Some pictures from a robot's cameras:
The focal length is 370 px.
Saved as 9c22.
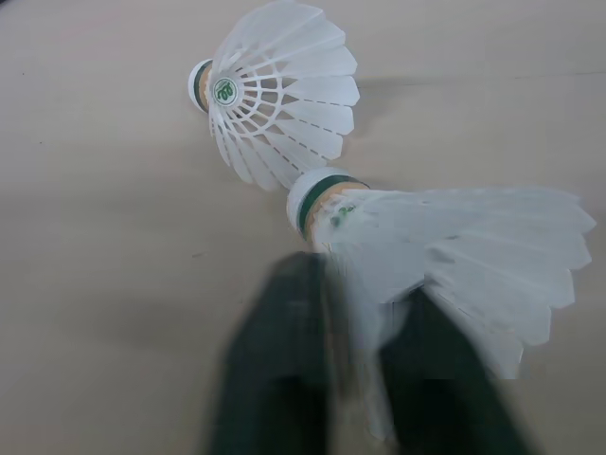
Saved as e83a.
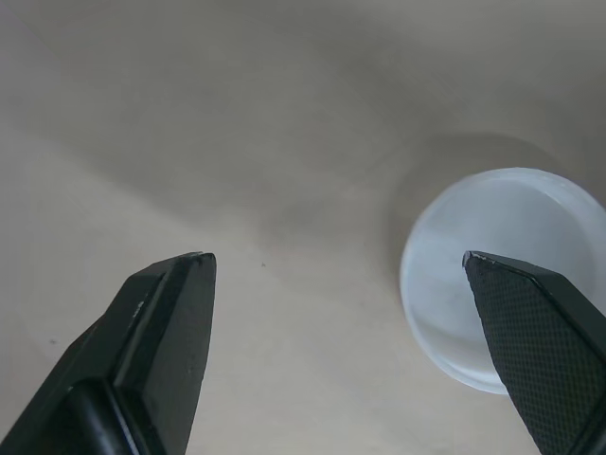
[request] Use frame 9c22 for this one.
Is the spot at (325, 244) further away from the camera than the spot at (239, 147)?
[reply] no
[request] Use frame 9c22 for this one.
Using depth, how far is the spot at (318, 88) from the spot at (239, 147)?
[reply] roughly 40mm
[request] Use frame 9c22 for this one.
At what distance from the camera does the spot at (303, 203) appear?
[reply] roughly 120mm
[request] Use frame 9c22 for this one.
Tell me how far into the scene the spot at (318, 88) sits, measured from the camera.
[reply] roughly 152mm
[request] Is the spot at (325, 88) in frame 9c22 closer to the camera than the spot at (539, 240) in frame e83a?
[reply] no
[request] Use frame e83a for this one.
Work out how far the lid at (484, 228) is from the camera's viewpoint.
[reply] roughly 119mm
